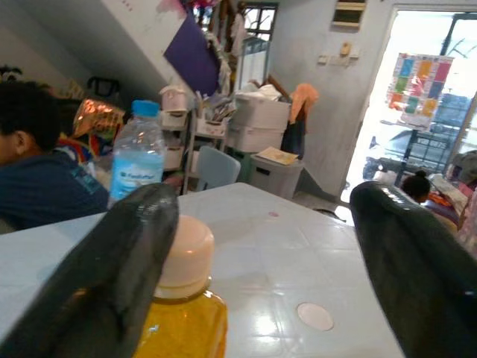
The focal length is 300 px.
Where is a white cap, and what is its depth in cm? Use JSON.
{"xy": [186, 270], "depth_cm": 10.8}
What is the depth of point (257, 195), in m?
0.810
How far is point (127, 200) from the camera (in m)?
0.077
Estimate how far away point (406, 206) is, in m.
0.075
